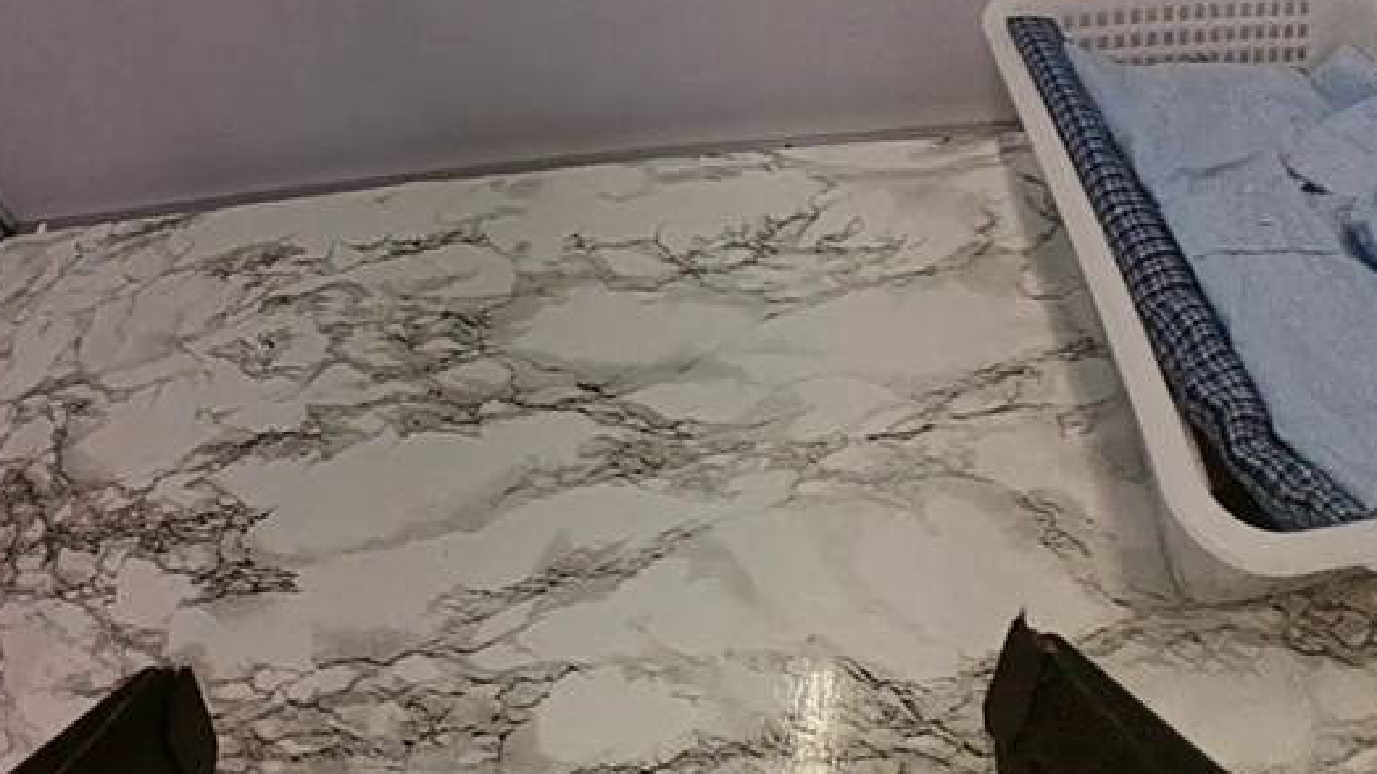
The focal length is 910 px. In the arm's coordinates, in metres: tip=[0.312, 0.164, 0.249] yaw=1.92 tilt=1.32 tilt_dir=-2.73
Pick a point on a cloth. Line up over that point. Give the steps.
Cloth: pixel (1207, 375)
Going straight down, the gripper lands: below the image
Error right in the image ≈ 0.185 m
Error up in the image ≈ 0.133 m
Image right, in the arm's axes = (cos(yaw), sin(yaw)) = (cos(1.92), sin(1.92)) = (-0.342, 0.940)
Image up, in the arm's axes = (-sin(yaw), cos(yaw)) = (-0.940, -0.342)
Move = error right × image right + error up × image up = 0.185 × (-0.342, 0.940) + 0.133 × (-0.940, -0.342) = (-0.188, 0.128) m
New position = tip + move = (0.312, 0.164) + (-0.188, 0.128) = (0.124, 0.292) m
Distance to move = √((-0.188)² + 0.128²) = 0.227 m
Lined up already (within 0.02 m)? 0.227 ≥ 0.02, so no
